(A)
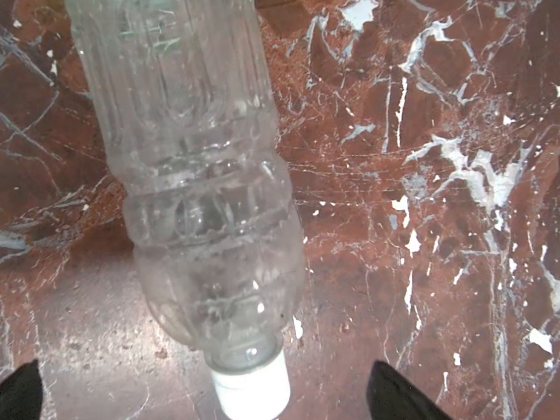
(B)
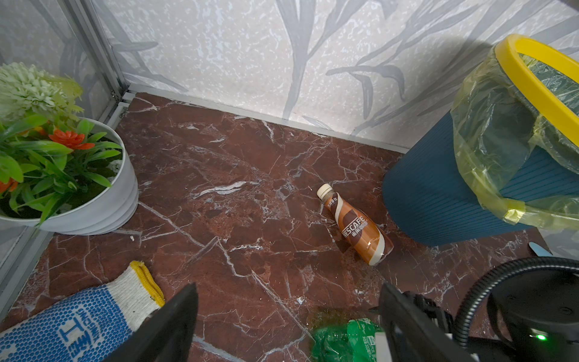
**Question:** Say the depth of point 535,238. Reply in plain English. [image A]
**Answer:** About 0.265 metres from the camera.

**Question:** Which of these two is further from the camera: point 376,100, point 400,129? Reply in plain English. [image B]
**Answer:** Point 400,129 is farther.

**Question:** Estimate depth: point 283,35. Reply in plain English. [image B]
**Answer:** The depth is 0.387 metres.

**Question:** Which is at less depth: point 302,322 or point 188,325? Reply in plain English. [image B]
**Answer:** It's point 188,325.

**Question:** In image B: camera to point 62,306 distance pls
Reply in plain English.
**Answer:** Depth: 0.251 metres.

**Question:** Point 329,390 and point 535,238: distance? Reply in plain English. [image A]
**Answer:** Roughly 0.168 metres.

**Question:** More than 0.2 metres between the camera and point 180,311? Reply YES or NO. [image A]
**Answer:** NO.

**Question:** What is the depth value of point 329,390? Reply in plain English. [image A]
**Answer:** I'd estimate 0.205 metres.

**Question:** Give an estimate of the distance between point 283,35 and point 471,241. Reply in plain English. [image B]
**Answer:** roughly 0.619 metres

